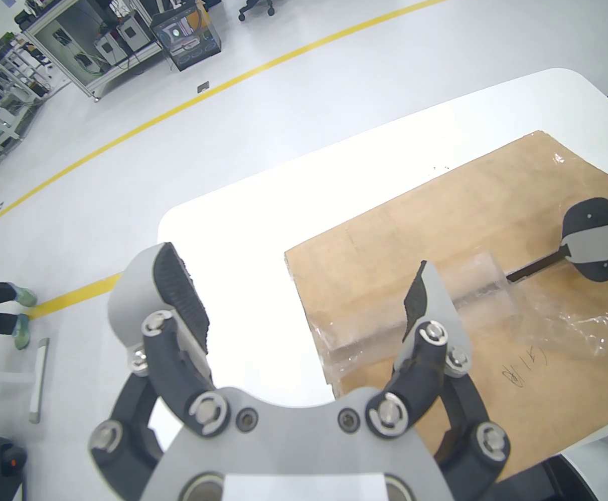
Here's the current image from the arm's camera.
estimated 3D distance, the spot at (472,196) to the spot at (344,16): 247.2 centimeters
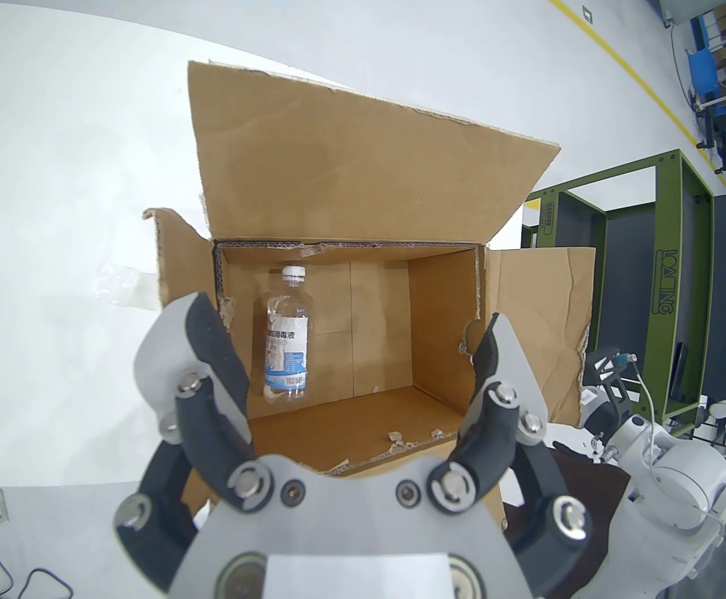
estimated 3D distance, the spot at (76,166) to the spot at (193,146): 13.6 centimeters
